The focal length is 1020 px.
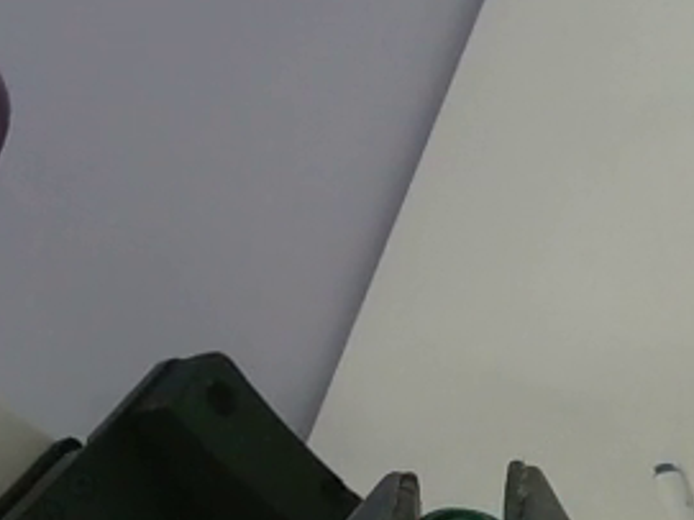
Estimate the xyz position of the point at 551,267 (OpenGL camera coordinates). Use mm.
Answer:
(131, -5, -637)

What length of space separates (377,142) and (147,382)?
2.162ft

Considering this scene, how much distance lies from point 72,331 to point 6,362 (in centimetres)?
5.2

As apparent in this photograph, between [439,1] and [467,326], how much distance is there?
31.3 cm

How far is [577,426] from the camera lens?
21.88 inches

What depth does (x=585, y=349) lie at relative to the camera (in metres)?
0.573

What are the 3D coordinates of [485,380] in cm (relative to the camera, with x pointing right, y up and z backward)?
(9.1, -7.9, -65.8)

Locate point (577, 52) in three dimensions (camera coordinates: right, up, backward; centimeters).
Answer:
(16.0, 14.4, -70.2)

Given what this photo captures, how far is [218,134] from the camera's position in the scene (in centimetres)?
82.5

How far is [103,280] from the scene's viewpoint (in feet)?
2.659

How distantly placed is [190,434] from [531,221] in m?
0.493

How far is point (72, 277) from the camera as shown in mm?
803

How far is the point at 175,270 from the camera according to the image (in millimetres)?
829

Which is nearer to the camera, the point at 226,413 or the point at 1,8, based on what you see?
the point at 226,413

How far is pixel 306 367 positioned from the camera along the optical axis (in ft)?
2.887

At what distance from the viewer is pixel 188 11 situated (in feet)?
2.639

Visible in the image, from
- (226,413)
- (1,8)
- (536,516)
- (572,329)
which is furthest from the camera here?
(1,8)

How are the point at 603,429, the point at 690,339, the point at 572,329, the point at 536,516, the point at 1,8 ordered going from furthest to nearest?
the point at 1,8 → the point at 572,329 → the point at 603,429 → the point at 690,339 → the point at 536,516

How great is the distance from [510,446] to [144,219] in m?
0.358

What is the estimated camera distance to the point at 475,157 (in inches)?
30.78

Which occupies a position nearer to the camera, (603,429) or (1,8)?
(603,429)

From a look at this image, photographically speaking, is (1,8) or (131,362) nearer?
(1,8)

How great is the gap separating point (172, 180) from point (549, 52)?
0.304m
